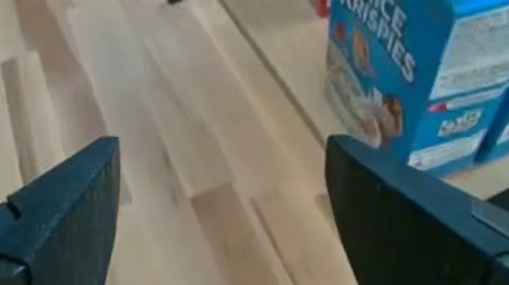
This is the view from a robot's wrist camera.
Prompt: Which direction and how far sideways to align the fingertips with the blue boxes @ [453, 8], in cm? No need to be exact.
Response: It's 7 cm to the right.

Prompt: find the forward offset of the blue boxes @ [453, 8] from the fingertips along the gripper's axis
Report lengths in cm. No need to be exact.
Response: About 6 cm.

